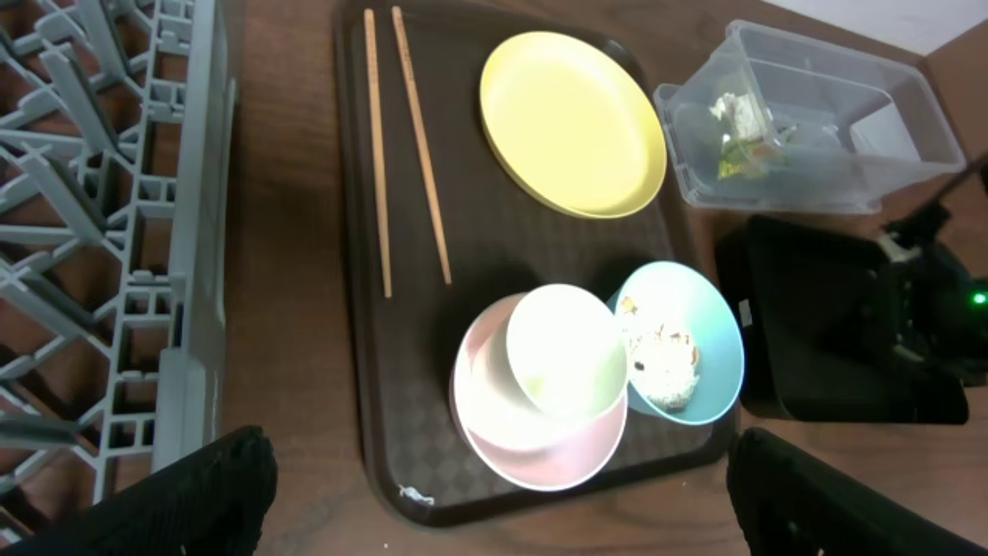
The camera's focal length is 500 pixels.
[request] Question for the scene: gripper goes 80 mm ahead in its facing direction — is the pink dish seen at [553, 468] still beyond it?
[reply] Yes.
[request] Report the distance the light blue bowl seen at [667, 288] lies ahead of the fingertips along the gripper's heading. Use millimetres.
[reply] 293 mm from the fingertips.
[request] How far is the wooden chopstick seen at [406, 74] from where the fingertips are (millimetres)?
[reply] Around 363 mm to the wooden chopstick seen at [406, 74].
[request] Operator here: in the gripper camera, should I jog up or down to aim at the pink dish seen at [553, 468]?
[reply] Down, in the camera frame.
[request] Looking at the image, how far left or right of the fingertips is the pink dish seen at [553, 468] (millimetres)?
[reply] 34 mm right, more or less.
[request] Is the light blue bowl left or right of the gripper, and by how much (millimetres)?
[reply] It's 138 mm right.
